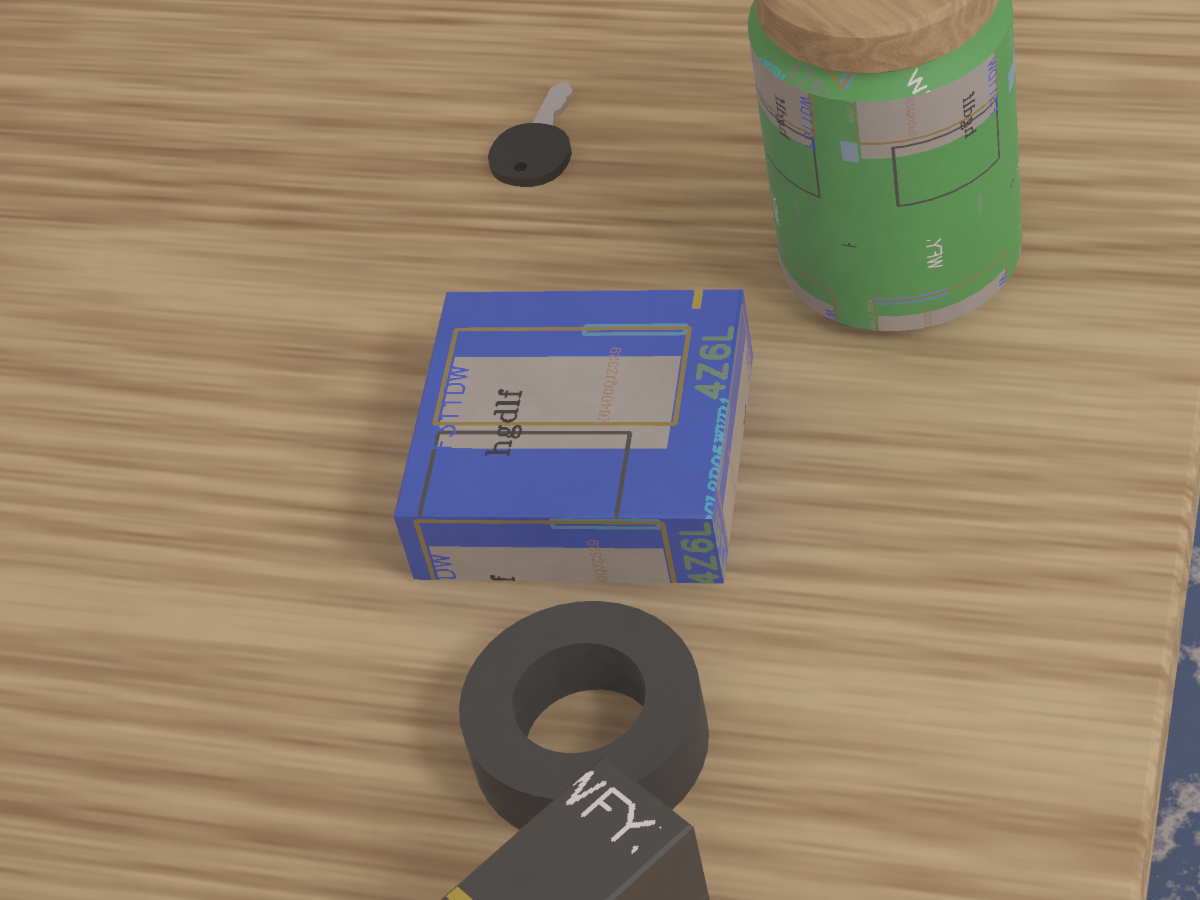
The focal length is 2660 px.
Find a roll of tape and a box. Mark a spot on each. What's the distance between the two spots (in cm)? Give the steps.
Roll of tape: at (569, 666), depth ~ 64.6 cm
Box: at (578, 437), depth ~ 67.3 cm
Gap across the image ~ 5.6 cm
Depth gap = 67.3 - 64.6 = 2.7 cm
Straight-line distance = sqrt(gap across the image**2 + depth gap**2) = sqrt(5.6**2 + 2.7**2) = 6.2 cm
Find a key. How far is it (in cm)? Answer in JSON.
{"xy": [534, 145], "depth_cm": 78.5}
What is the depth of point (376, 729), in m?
0.656
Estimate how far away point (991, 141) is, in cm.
67.5
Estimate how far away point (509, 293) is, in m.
0.711
